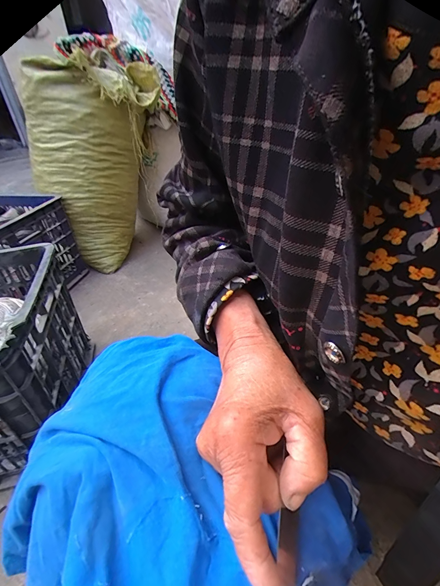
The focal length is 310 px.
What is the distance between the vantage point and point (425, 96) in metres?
0.112

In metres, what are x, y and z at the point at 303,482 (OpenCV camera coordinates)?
(0.044, 0.100, 0.162)

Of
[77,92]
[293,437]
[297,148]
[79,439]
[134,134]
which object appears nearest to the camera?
[297,148]

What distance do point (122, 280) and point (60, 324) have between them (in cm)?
41.6

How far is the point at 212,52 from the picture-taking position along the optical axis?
18.2cm

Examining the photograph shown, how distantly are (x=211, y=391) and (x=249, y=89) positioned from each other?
0.661ft

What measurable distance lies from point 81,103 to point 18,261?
0.522 meters

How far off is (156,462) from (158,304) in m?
0.733

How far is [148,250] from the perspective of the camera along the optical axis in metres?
1.166

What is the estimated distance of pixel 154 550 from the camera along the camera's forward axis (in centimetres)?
17.3

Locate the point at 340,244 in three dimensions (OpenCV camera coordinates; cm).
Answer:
(6.1, -2.5, 15.6)

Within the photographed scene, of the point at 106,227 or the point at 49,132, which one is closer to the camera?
the point at 49,132

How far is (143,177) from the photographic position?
1.067 meters

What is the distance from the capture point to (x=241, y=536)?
5.84 inches

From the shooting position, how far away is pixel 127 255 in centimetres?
112.6

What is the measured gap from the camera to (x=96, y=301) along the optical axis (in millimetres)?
935

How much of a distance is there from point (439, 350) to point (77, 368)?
0.676m

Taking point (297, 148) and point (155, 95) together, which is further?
point (155, 95)

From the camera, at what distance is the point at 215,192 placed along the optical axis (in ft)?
0.880

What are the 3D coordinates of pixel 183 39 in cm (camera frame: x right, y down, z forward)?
(-2.5, -17.7, 21.4)

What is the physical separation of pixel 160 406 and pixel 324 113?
19.0cm

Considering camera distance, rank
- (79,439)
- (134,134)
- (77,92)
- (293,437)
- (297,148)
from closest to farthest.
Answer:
(297,148), (293,437), (79,439), (77,92), (134,134)

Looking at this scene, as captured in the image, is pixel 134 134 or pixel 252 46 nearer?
pixel 252 46
